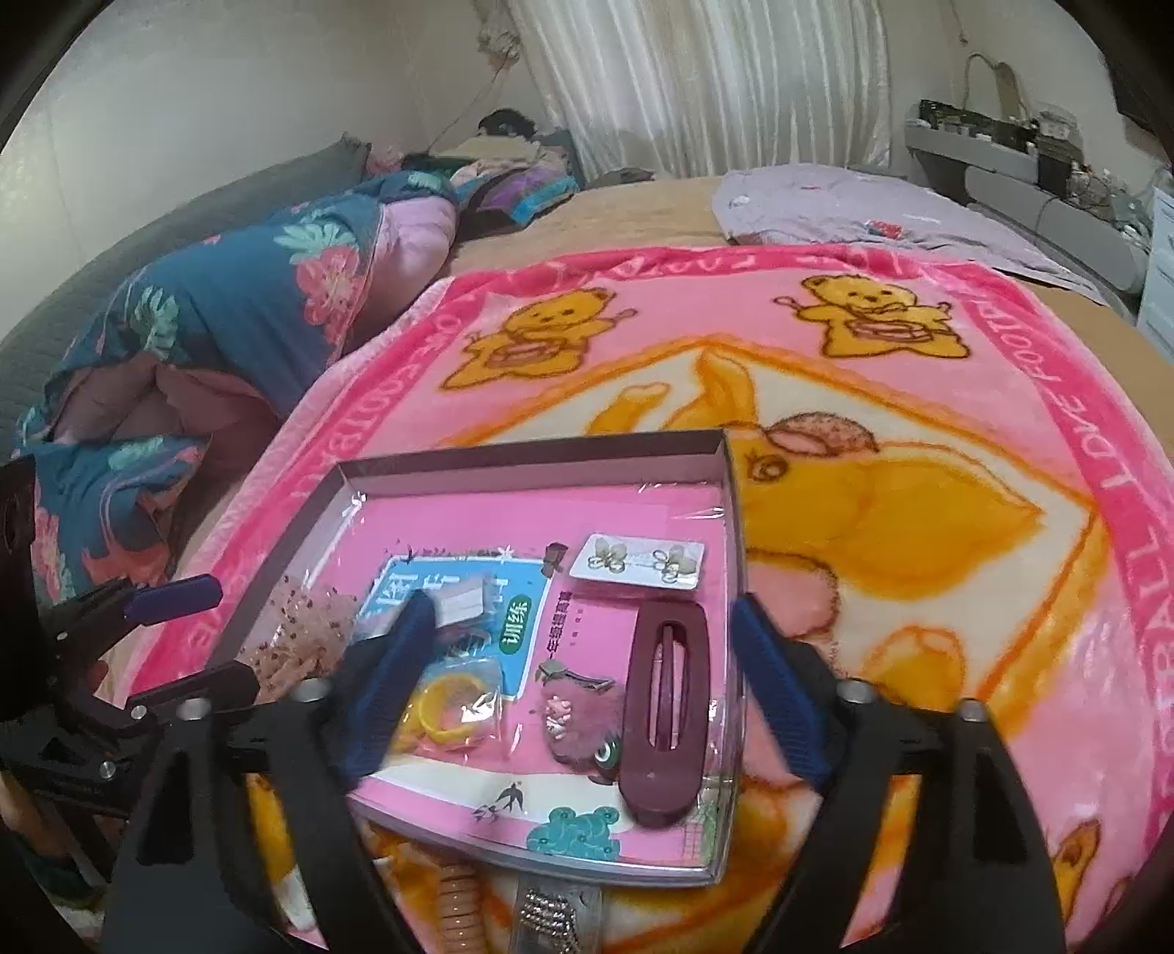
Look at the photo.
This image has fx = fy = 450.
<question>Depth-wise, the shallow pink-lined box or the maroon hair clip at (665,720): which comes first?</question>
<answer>The maroon hair clip.</answer>
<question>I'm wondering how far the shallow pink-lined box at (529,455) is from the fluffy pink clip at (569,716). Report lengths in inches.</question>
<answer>About 6.9 inches.</answer>
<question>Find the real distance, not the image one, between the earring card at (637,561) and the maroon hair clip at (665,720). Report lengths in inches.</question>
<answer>About 3.5 inches.</answer>
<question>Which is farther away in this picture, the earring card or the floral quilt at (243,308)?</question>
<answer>The floral quilt.</answer>
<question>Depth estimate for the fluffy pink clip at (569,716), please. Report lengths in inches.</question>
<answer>About 6.1 inches.</answer>
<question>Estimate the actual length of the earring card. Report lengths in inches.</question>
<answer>About 2.6 inches.</answer>
